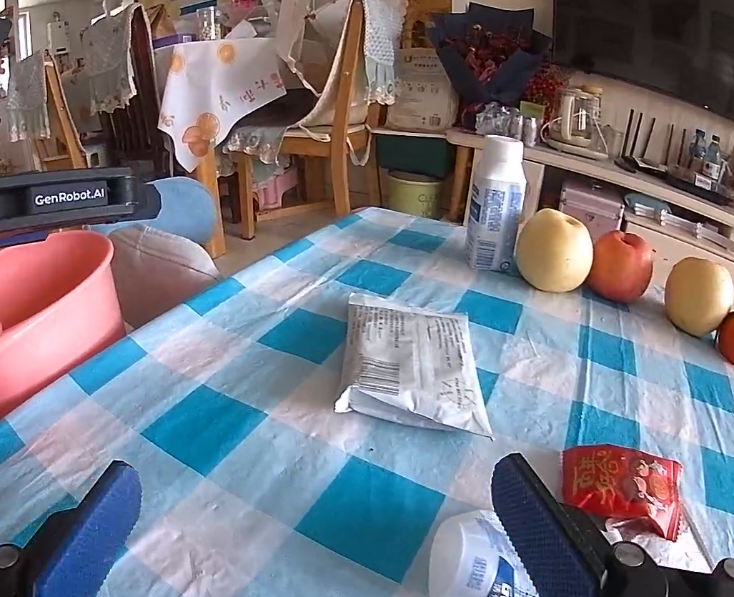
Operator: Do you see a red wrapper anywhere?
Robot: yes
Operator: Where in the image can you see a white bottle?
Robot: 494,209
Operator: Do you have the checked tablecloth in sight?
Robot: yes
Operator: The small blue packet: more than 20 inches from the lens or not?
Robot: I don't see a small blue packet.
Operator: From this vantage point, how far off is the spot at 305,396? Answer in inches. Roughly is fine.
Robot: Looks like 10 inches.
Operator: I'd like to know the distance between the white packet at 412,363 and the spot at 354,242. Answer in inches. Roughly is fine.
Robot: approx 9 inches
